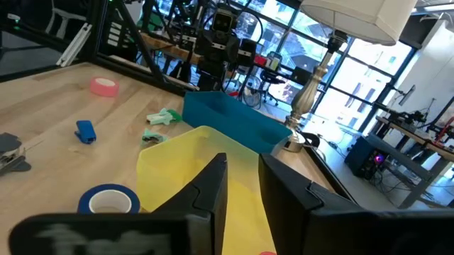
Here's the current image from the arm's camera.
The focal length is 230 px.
the blue tape roll L/R of the gripper = Left.
measured depth of the blue tape roll = 0.264 m.
Wrist image vertical direction from the gripper's centerline for the blue tape roll = Down.
